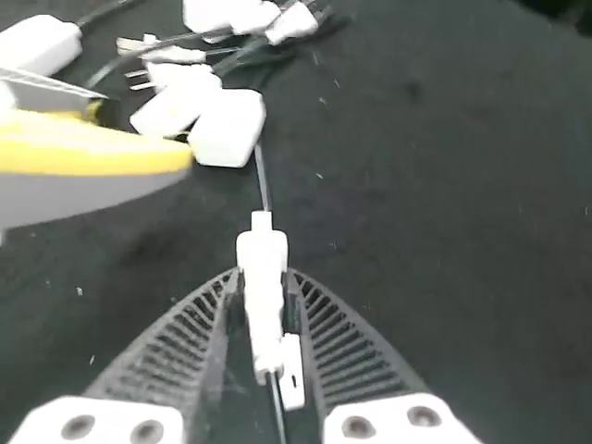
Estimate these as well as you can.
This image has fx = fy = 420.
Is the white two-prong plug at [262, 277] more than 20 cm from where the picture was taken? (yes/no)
No
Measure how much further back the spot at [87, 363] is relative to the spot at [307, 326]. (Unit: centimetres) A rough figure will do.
About 9 cm
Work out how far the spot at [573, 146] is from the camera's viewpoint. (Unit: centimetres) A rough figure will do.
About 27 cm
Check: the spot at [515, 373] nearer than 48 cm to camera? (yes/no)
Yes
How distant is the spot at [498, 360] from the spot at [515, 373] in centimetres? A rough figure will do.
About 1 cm
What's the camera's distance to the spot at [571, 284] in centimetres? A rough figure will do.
About 23 cm
